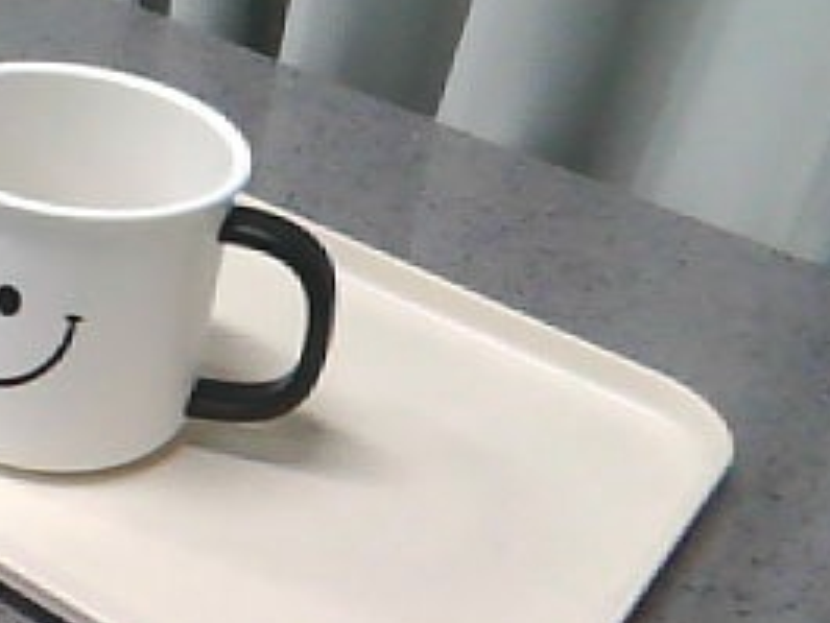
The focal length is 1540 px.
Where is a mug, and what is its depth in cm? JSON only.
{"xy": [79, 386], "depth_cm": 40.3}
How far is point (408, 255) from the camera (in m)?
0.58
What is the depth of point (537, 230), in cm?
61.4
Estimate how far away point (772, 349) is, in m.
0.56
